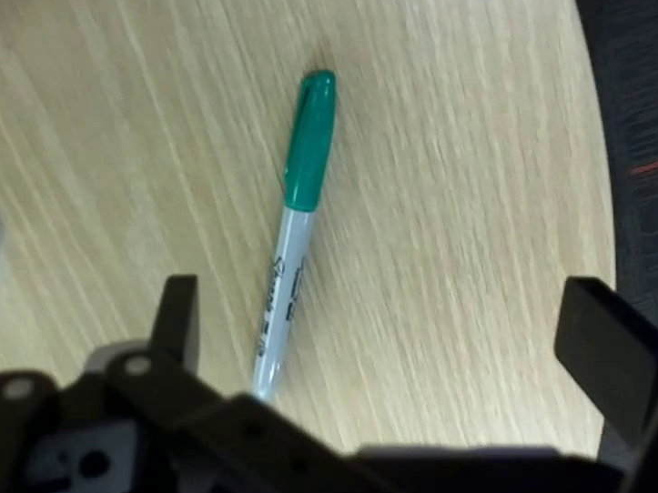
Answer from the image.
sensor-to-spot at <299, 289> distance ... 0.275 m.
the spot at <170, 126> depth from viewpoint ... 0.244 m.
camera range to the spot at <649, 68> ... 1.026 m.
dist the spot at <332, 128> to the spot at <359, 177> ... 0.024 m.
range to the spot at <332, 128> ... 0.245 m.
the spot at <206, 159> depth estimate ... 0.249 m.
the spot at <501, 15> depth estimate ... 0.244 m.
